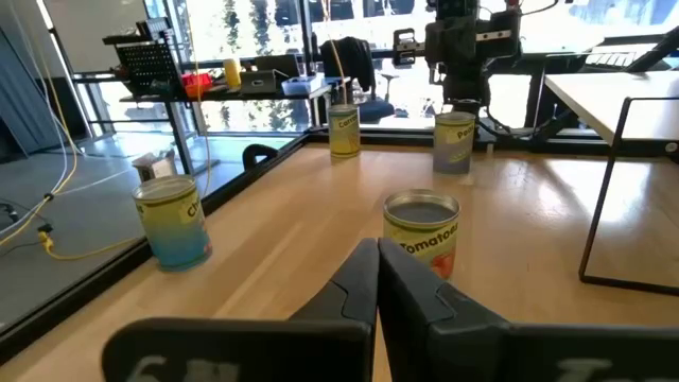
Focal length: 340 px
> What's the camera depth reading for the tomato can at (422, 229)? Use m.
0.28 metres.
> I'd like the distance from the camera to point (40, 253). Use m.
2.02 metres.
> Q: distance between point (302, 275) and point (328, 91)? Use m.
2.01 metres.
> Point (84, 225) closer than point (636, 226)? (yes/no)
No.
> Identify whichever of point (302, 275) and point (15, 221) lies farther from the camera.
Point (15, 221).
